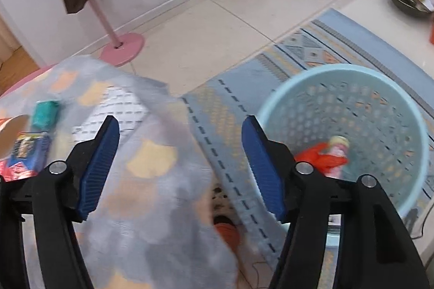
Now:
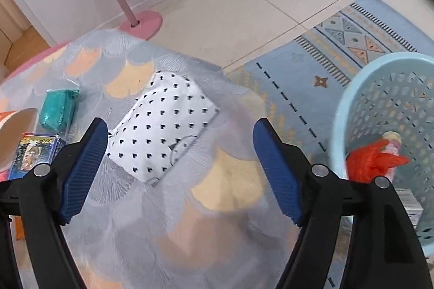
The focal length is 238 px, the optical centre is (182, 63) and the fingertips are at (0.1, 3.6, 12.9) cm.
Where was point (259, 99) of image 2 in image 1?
[185, 106]
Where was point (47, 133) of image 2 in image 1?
[37, 131]
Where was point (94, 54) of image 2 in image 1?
[72, 75]
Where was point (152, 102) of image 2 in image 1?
[104, 107]
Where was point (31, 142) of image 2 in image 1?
[25, 138]
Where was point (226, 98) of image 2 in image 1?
[157, 105]
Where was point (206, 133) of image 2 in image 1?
[139, 127]
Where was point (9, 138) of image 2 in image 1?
[8, 136]
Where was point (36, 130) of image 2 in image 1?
[29, 129]
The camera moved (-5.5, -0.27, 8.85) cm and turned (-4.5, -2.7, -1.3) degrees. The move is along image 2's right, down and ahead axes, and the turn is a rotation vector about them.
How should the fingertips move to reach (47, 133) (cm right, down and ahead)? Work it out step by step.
Match in image 1: (37, 131)
Lens distortion: too large to triangulate
Depth by eye ≈ 21.6 cm
Right of the camera ≈ -14.4 cm
Down from the camera ≈ 7.5 cm
From the fingertips = (right, down, depth) - fingertips = (-14.4, 7.5, 21.6) - (0.1, 3.6, 12.9) = (-14.5, 3.9, 8.7) cm
If I closed now, would that point be between the fingertips? no
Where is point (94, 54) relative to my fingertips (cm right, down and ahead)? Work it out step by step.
Match in image 1: (72, 75)
Lens distortion: too large to triangulate
Depth by eye ≈ 29.5 cm
Right of the camera ≈ -11.5 cm
Down from the camera ≈ -1.1 cm
From the fingertips = (right, down, depth) - fingertips = (-11.5, -1.1, 29.5) - (0.1, 3.6, 12.9) = (-11.6, -4.7, 16.6) cm
If I closed now, would that point be between the fingertips? no
